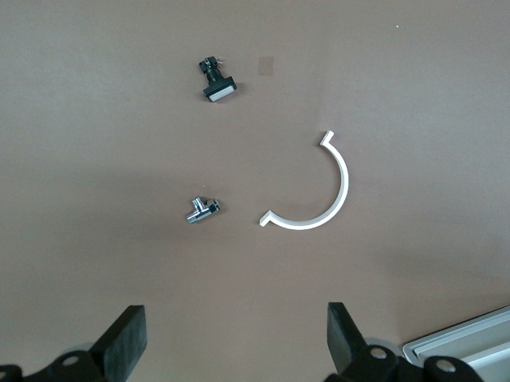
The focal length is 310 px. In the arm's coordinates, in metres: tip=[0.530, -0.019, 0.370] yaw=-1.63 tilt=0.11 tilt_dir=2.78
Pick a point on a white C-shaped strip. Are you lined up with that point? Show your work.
White C-shaped strip: at (339, 199)
Spot straight below the gripper: (258, 188)
Gap right in the picture ≈ 0.134 m
Gap up in the picture ≈ -0.018 m
Picture right, in the arm's axes = (cos(yaw), sin(yaw)) = (cos(-1.63), sin(-1.63)) = (-0.059, -0.998)
Picture up, in the arm's axes = (-sin(yaw), cos(yaw)) = (0.998, -0.059)
Move = gap right × picture right + gap up × picture up = 0.134 × (-0.059, -0.998) + (-0.018) × (0.998, -0.059) = (-0.026, -0.133) m
Target = tip + move = (0.530, -0.019) + (-0.026, -0.133) = (0.504, -0.152) m
Length of the move = √((-0.026)² + (-0.133)²) = 0.136 m
Lined up (within 0.02 m)? 0.136 ≥ 0.02, so no
